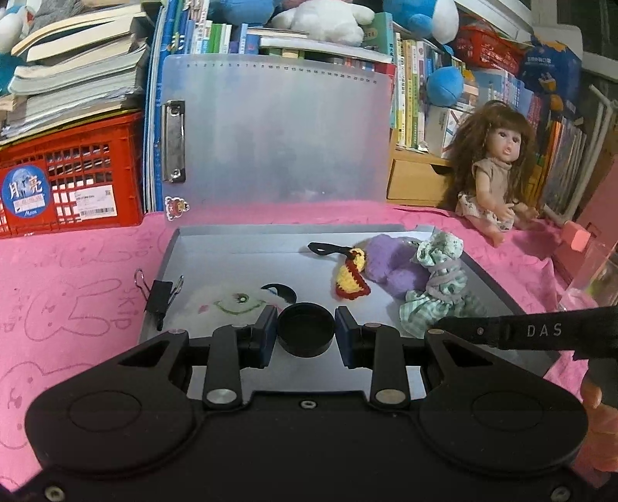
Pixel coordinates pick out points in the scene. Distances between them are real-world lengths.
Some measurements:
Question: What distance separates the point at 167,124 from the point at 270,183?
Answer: About 15.7 cm.

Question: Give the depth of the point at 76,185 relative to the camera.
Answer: That's 28.0 cm.

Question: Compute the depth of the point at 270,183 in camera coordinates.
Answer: 38.0 cm.

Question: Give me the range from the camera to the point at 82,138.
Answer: Around 25.3 cm.

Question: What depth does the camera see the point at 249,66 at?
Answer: Somewhere near 30.4 cm.

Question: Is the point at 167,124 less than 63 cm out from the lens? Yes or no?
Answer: Yes.

